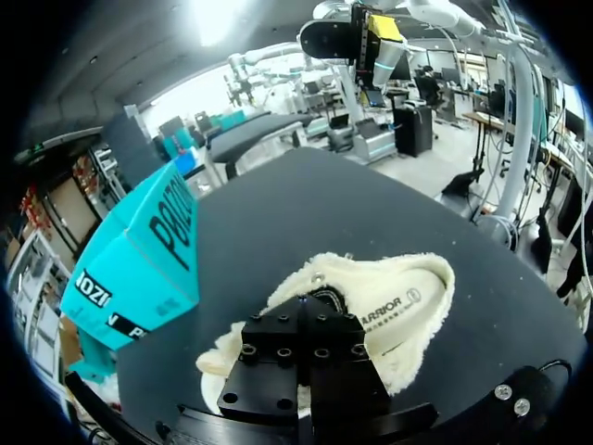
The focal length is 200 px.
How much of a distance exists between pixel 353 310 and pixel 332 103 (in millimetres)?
4331

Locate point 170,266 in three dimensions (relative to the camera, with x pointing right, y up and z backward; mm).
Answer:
(-183, -54, -225)

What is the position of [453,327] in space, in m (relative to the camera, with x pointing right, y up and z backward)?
(0.156, -0.103, -0.136)

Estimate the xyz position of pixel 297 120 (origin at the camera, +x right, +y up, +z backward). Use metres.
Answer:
(-0.027, 0.685, -1.128)

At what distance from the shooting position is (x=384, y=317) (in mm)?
151

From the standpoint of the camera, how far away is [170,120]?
121.6cm

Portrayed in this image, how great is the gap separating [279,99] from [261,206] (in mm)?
4476

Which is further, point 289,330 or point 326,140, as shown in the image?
point 326,140

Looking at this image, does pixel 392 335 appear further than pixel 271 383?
Yes

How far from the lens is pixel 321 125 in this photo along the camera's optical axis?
2844 millimetres

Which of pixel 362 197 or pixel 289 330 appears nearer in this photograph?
pixel 289 330

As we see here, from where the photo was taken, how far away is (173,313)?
0.23 metres

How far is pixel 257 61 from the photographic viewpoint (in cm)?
98.3

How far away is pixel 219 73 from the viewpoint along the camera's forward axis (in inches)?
120.86

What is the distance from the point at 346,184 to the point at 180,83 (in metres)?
4.79

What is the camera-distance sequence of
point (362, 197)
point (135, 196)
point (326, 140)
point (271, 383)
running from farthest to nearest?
point (326, 140) → point (135, 196) → point (362, 197) → point (271, 383)

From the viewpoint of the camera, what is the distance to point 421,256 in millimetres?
164

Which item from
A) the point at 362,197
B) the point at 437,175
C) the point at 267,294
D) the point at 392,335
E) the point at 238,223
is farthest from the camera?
the point at 437,175

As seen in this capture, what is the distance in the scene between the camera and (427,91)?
8.285ft

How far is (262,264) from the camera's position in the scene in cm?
28.2

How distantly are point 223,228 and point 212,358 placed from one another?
0.30 meters

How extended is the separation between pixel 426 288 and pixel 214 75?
4.96 metres

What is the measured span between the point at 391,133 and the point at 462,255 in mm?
1999
